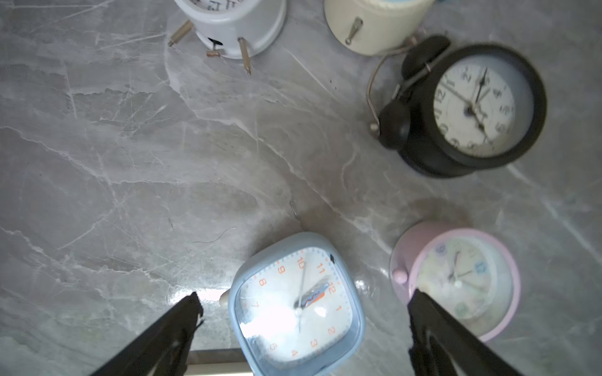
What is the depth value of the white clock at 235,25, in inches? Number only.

6.1

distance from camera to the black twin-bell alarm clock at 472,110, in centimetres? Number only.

15.3

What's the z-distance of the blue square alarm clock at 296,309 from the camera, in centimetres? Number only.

16.2

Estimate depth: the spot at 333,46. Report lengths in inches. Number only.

7.6

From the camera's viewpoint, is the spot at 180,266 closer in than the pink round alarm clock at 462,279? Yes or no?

No.

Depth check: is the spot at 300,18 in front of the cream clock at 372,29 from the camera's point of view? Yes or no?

No.

